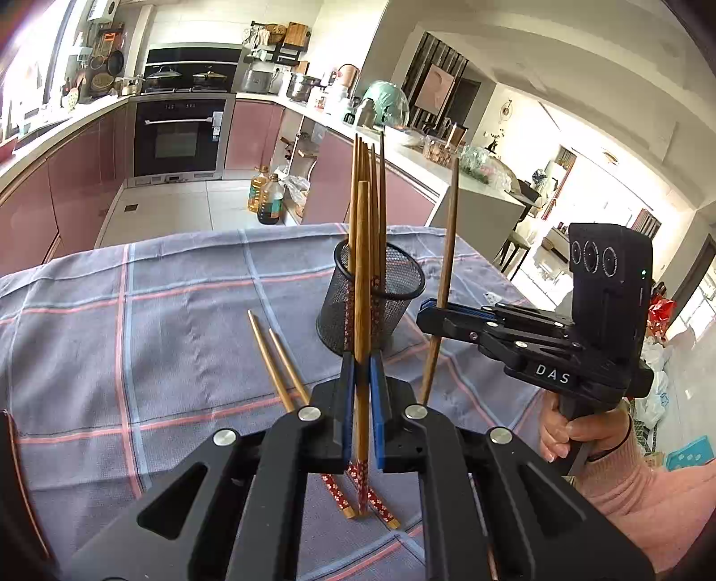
Which is farther from the spot the photo was taken from, the spot at pixel <343, 151> or the spot at pixel <134, 344>? Return JSON. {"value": "spot at pixel <343, 151>"}
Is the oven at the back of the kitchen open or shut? The oven door is shut.
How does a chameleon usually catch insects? A chameleon catches insects by shooting out its long, sticky tongue.
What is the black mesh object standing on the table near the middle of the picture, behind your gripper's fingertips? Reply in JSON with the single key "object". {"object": "chopstick holder"}
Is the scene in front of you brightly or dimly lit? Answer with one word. Brightly
